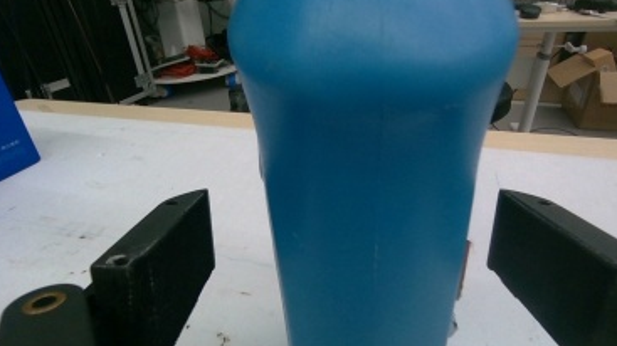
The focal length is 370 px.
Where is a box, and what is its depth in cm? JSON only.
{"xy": [616, 101], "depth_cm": 174.0}
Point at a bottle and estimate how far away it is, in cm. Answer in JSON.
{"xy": [374, 66], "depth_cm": 4.7}
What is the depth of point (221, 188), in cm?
31.7
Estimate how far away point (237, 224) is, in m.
0.27
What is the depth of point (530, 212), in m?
0.09
